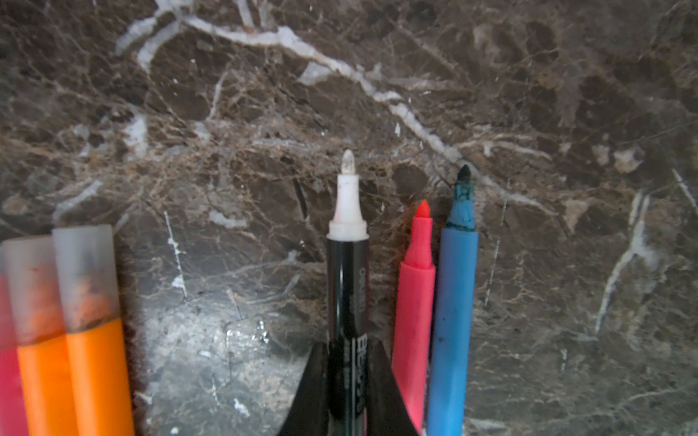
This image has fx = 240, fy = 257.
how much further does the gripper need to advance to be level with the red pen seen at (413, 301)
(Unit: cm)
1.3 cm
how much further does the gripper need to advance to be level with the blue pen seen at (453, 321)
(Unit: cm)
1.2 cm
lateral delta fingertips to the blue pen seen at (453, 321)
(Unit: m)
0.044 m to the right
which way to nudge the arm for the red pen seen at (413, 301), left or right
Right
